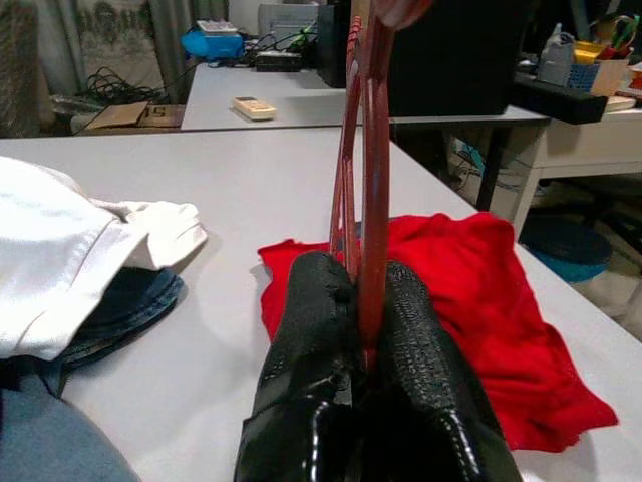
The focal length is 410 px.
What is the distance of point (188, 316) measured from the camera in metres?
0.282

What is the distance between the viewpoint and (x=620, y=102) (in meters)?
0.858

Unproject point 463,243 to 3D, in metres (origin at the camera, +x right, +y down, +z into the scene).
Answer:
(0.084, 0.003, 0.237)

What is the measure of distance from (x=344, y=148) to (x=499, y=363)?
0.464 ft

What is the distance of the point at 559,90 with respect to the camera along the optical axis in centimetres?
80.3

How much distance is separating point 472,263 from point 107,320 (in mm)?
220

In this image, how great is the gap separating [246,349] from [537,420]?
0.545 feet

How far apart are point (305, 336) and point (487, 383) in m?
0.175

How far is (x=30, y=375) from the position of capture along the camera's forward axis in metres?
0.216

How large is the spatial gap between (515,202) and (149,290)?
875mm

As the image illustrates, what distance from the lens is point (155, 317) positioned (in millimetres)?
280

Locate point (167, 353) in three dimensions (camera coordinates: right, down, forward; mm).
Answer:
(-95, 72, 252)

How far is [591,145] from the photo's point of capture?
0.861 m

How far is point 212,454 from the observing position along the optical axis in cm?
19.7

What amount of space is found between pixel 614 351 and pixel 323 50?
3.195 feet

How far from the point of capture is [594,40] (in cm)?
85.3

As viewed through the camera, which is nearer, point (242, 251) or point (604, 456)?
point (604, 456)

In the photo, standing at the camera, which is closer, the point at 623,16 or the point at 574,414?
the point at 574,414

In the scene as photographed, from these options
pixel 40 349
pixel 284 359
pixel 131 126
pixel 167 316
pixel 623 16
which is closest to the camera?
pixel 284 359

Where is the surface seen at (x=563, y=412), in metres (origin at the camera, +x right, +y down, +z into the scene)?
(0.120, 0.086, 0.200)

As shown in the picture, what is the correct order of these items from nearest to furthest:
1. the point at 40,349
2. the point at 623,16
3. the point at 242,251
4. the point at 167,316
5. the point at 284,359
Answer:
the point at 284,359, the point at 40,349, the point at 167,316, the point at 242,251, the point at 623,16

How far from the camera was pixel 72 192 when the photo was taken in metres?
0.227

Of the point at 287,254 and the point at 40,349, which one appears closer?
the point at 40,349
